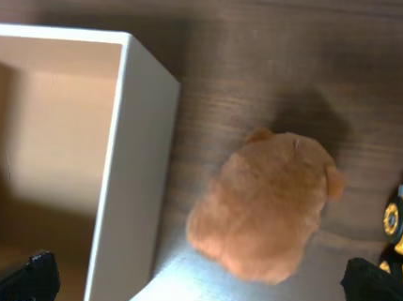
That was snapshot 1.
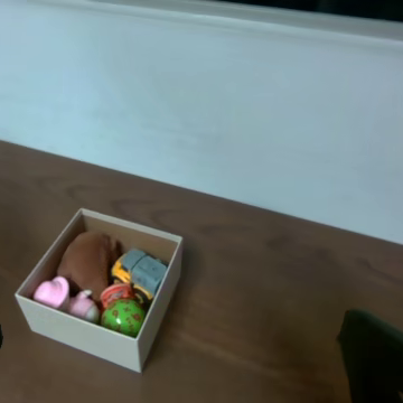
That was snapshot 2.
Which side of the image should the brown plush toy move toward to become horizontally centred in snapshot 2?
Right
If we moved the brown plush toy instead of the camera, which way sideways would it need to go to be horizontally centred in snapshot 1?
Left
